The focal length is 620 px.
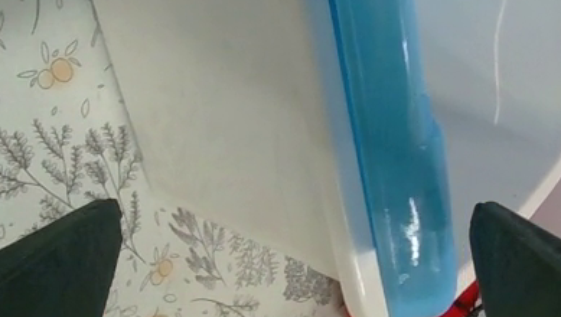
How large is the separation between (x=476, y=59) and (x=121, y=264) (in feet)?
0.84

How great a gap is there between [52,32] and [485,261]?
26.1 cm

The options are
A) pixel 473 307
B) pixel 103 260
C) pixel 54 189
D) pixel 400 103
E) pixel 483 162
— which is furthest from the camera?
pixel 473 307

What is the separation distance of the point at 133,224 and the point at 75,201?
0.04 meters

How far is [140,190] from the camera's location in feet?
1.23

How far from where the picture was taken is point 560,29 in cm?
35.8

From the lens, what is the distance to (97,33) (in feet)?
1.11

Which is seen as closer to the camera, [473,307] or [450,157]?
[450,157]

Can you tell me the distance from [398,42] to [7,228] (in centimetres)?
23.5

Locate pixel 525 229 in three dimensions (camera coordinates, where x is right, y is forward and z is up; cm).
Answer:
(4.9, 12.1, -1.4)

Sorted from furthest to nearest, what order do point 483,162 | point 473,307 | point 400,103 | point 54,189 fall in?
point 473,307 > point 483,162 > point 54,189 > point 400,103

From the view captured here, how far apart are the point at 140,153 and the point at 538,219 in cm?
39.5

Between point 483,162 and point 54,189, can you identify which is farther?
point 483,162

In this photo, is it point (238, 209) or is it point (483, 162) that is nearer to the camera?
point (238, 209)

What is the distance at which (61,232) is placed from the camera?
0.12 meters

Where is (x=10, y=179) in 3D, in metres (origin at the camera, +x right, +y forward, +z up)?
(-0.136, 0.318, -0.010)

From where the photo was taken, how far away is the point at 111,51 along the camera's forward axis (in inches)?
13.01

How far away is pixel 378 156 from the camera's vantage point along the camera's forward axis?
187 mm

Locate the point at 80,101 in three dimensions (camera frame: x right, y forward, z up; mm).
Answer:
(-108, 337, 31)

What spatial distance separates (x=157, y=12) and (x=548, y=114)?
0.824 feet

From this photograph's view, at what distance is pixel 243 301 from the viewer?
0.45m

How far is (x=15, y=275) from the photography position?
0.324 feet

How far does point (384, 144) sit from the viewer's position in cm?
18.6
